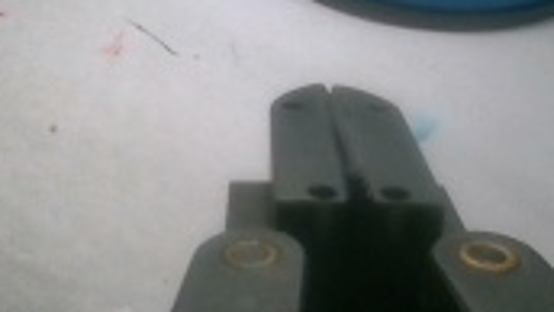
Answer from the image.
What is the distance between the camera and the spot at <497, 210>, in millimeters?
174mm

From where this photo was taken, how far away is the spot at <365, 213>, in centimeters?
7.5cm

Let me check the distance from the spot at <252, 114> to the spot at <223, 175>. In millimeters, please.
24mm

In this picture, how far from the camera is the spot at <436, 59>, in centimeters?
21.5cm

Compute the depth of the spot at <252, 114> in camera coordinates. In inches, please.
7.7in

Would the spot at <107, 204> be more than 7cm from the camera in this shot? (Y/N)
Y

